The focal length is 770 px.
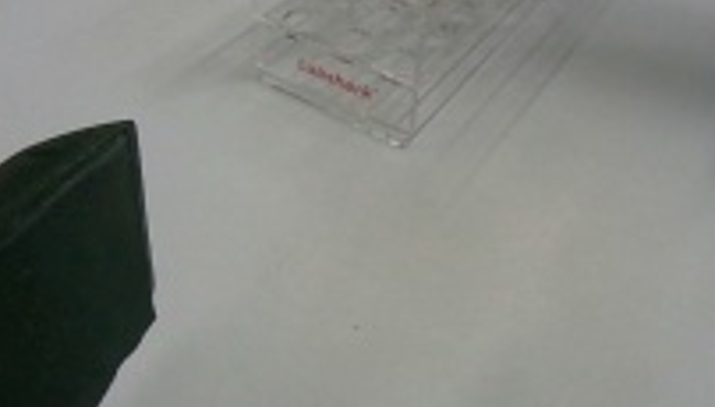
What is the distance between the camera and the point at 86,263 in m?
0.080

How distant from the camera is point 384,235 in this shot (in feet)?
0.955

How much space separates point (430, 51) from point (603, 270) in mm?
137

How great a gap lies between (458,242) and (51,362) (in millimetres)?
224

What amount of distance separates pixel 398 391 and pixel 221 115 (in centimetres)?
14.7

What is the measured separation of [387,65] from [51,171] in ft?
0.866

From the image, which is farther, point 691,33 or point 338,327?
point 691,33

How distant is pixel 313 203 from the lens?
301 mm

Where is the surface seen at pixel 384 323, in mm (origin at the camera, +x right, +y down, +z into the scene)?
(10, 40, 265)

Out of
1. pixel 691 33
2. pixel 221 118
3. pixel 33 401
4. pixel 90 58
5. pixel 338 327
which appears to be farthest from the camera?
pixel 691 33

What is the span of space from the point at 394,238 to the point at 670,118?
0.497ft

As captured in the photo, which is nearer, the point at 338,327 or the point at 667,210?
the point at 338,327

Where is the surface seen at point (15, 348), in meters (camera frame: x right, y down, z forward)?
(-0.029, 0.012, 0.071)

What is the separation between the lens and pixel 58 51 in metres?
0.358

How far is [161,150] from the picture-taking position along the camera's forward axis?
318 mm

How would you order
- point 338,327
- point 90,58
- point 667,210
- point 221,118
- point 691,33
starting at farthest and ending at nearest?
point 691,33 → point 90,58 → point 221,118 → point 667,210 → point 338,327

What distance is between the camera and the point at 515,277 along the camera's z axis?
279mm

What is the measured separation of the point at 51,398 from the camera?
0.076 m

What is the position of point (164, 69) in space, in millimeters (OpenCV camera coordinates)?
(-85, -61, 353)

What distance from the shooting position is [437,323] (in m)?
0.265

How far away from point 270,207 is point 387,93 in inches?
2.85

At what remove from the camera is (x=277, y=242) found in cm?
28.7

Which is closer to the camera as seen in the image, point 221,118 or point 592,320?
point 592,320
